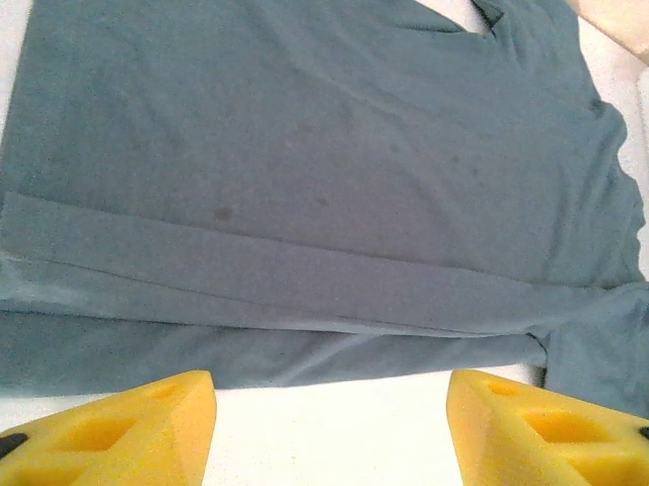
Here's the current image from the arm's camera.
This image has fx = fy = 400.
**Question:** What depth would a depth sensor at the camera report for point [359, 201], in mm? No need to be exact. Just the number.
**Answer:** 308

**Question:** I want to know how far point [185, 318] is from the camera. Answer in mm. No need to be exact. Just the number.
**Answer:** 230

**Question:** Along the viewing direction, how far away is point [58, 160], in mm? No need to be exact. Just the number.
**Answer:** 218

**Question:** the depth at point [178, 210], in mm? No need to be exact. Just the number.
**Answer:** 243

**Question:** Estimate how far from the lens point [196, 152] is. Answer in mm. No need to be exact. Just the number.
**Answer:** 256

